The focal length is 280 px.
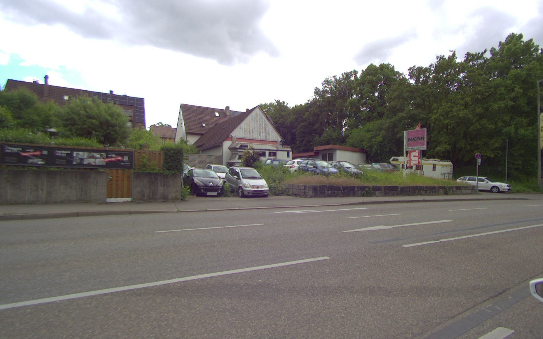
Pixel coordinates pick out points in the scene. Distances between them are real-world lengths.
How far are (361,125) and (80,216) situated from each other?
140ft

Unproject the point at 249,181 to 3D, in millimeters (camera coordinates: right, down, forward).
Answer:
(-1383, 526, 15652)

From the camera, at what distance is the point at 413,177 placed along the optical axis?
20141 mm

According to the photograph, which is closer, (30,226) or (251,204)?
(30,226)

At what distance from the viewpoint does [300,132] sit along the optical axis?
59.4m

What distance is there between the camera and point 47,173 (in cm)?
1036

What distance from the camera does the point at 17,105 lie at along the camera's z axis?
71.4 feet

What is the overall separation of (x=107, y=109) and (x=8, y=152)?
10952mm

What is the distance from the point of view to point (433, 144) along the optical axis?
3390 centimetres

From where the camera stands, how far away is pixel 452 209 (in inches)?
455

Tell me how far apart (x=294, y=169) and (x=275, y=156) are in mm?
10472

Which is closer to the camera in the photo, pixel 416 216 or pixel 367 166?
pixel 416 216

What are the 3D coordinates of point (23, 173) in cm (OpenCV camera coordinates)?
(-900, 5, 1004)

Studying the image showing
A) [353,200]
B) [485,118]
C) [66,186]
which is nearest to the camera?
[66,186]

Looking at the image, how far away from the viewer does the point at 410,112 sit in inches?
1375

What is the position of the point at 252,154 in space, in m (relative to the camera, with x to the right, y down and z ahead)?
(-1.82, -1.43, 23.66)

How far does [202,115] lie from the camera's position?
50412mm

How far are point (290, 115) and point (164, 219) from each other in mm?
53900

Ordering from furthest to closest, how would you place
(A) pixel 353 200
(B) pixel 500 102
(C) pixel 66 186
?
(B) pixel 500 102
(A) pixel 353 200
(C) pixel 66 186

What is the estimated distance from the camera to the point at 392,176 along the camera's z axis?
1933 centimetres

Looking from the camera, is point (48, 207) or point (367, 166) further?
point (367, 166)

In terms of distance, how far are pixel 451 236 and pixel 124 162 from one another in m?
11.8

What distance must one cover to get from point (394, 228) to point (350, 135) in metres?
40.2
